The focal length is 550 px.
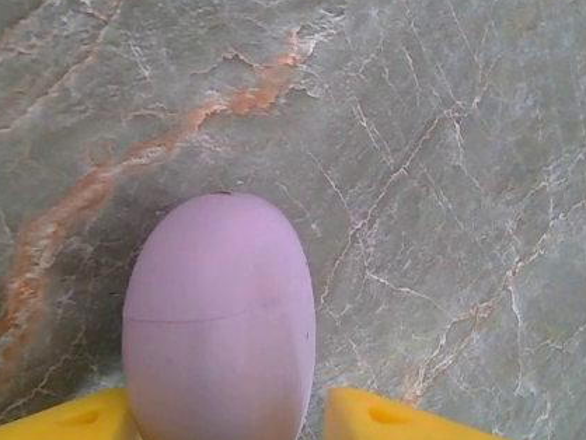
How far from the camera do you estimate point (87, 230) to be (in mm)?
97

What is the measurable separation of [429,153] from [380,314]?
0.156ft

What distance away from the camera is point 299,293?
87 millimetres

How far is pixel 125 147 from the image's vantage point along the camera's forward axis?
0.101m

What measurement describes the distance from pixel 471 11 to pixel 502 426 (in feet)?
0.449

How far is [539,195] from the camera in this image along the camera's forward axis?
0.203m

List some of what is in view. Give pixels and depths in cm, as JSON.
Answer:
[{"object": "closed lilac charging case", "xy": [219, 321], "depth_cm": 7.4}]

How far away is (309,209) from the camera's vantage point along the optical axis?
0.132 meters

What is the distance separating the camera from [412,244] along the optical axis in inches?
6.26

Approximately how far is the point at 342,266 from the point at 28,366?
0.255ft

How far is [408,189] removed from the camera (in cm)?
15.6

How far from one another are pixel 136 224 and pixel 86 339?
0.023 metres

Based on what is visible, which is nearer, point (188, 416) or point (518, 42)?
point (188, 416)

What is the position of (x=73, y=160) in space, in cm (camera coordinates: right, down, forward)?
(-3.9, -1.1, 9.4)

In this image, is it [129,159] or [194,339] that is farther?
[129,159]

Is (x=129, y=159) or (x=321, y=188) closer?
(x=129, y=159)

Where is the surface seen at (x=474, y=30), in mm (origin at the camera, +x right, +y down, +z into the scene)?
(54, -57, 172)

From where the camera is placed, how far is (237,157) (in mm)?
118
